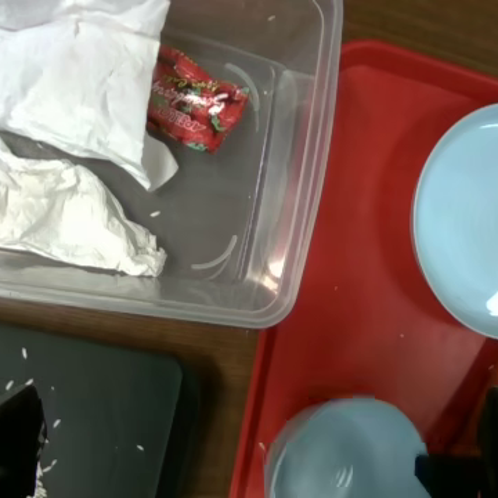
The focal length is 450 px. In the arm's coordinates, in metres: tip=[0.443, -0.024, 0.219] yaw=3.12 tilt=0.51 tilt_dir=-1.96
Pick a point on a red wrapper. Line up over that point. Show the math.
Red wrapper: at (198, 103)
Spot straight below the gripper: (211, 323)
Gap right in the image ≈ -0.004 m
Gap up in the image ≈ 0.134 m
Image right, in the arm's axes = (cos(yaw), sin(yaw)) = (cos(3.12), sin(3.12)) = (-1.000, 0.022)
Image up, in the arm's axes = (-sin(yaw), cos(yaw)) = (-0.022, -1.000)
Move = gap right × image right + gap up × image up = -0.004 × (-1.000, 0.022) + 0.134 × (-0.022, -1.000) = (0.001, -0.134) m
Goal = tip + move = (0.443, -0.024) + (0.001, -0.134) = (0.444, -0.158) m
Length of the move = √(0.001² + (-0.134)²) = 0.134 m
Lined up already (within 0.02 m)? 0.134 ≥ 0.02, so no
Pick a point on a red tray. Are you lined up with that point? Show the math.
Red tray: at (370, 340)
Spot straight below the gripper: (211, 323)
Gap right in the image ≈ 0.130 m
Gap up in the image ≈ -0.030 m
Image right, in the arm's axes = (cos(yaw), sin(yaw)) = (cos(3.12), sin(3.12)) = (-1.000, 0.022)
Image up, in the arm's axes = (-sin(yaw), cos(yaw)) = (-0.022, -1.000)
Move = gap right × image right + gap up × image up = 0.130 × (-1.000, 0.022) + (-0.030) × (-0.022, -1.000) = (-0.129, 0.033) m
Goal = tip + move = (0.443, -0.024) + (-0.129, 0.033) = (0.314, 0.009) m
Length of the move = √((-0.129)² + 0.033²) = 0.133 m
Lined up (within 0.02 m)? 0.133 ≥ 0.02, so no
